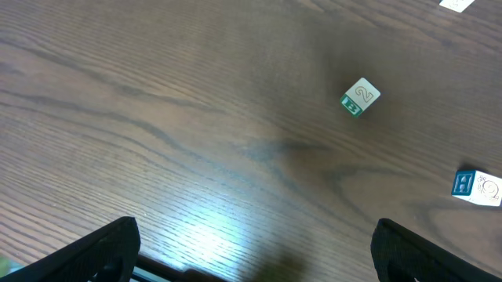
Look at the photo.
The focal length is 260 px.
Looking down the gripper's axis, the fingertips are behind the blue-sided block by 15.0 cm.
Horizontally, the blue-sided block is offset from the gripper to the right.
